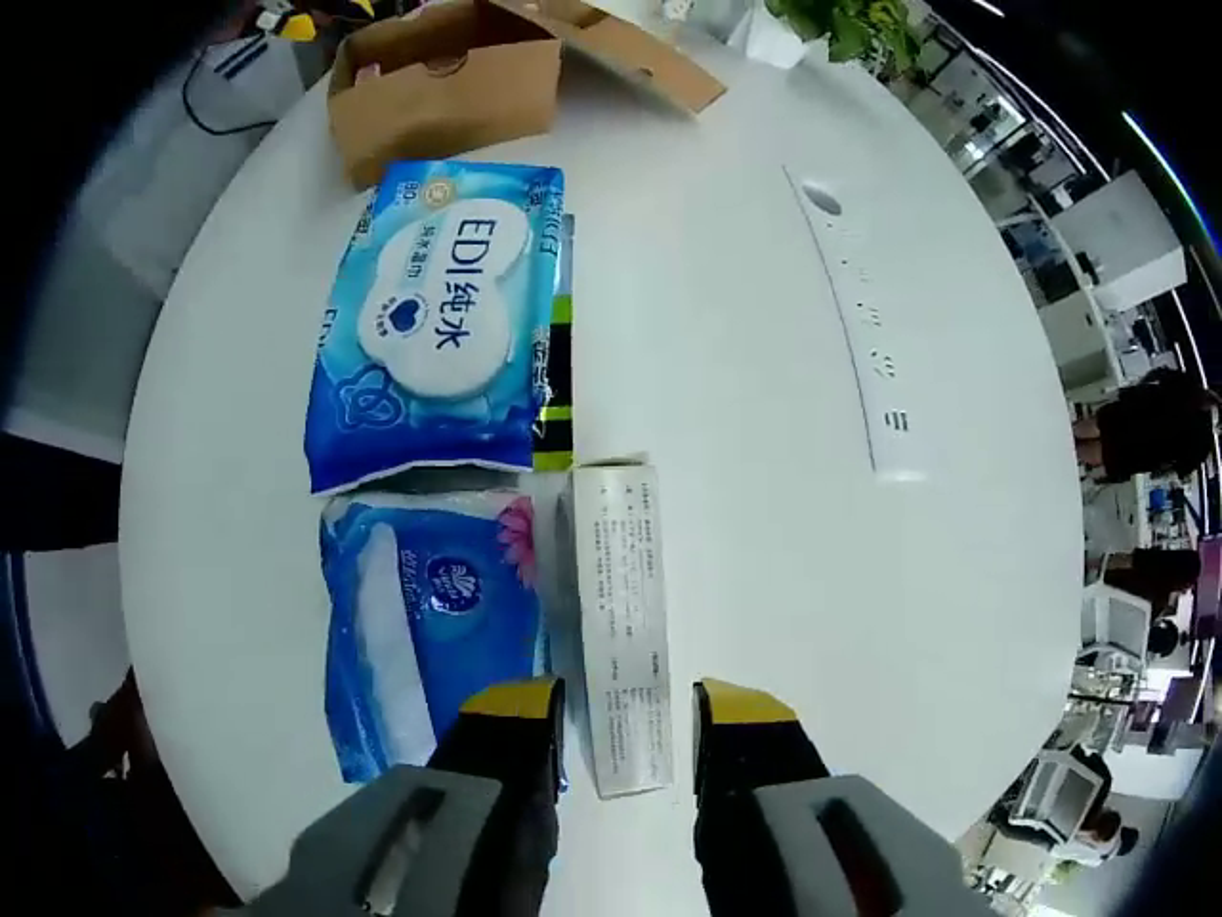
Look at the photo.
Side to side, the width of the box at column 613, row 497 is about 2.7 cm.
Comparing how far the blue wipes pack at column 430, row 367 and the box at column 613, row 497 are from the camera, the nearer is the box.
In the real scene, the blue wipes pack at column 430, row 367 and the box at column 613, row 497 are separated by 9.3 cm, point to point.
